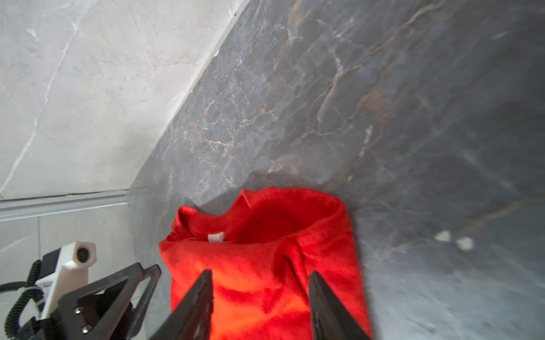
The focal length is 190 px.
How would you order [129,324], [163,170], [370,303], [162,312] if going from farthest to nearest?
[162,312] → [163,170] → [129,324] → [370,303]

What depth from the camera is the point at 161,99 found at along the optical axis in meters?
0.29

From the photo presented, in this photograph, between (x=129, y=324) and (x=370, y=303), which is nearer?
(x=370, y=303)

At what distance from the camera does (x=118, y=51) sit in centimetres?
21.3

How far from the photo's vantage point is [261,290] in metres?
0.14

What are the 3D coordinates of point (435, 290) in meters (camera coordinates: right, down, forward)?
(0.086, 0.055, 0.094)

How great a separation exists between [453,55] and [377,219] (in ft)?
0.27

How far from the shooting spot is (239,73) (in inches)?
7.28

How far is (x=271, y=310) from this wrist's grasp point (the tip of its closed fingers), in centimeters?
6.9

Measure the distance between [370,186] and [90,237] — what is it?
2.309 ft

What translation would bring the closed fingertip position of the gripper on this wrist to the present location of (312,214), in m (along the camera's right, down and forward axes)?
(0.037, -0.022, 0.038)

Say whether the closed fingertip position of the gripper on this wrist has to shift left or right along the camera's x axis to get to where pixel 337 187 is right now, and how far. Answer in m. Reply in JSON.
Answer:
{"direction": "right", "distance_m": 0.051}

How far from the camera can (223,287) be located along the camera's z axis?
0.522 ft

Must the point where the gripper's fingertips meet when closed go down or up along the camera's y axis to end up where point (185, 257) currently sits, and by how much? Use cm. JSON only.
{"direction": "down", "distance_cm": 3.0}

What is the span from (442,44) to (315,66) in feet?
0.21

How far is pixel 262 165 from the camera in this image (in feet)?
0.56

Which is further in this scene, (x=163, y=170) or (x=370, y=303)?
(x=163, y=170)

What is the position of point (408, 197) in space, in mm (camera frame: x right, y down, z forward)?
(77, 13, 100)

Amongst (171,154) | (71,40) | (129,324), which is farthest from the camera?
(171,154)

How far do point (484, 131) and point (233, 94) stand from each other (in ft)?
0.58

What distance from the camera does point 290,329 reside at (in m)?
0.14

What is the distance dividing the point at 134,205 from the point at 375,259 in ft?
1.74

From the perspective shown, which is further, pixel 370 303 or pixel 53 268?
pixel 53 268

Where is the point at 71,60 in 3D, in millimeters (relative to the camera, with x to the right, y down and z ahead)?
(-205, -112, 207)

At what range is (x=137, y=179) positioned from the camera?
45.0 centimetres

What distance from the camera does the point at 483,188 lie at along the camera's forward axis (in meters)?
0.08

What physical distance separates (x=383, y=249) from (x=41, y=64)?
0.35 m
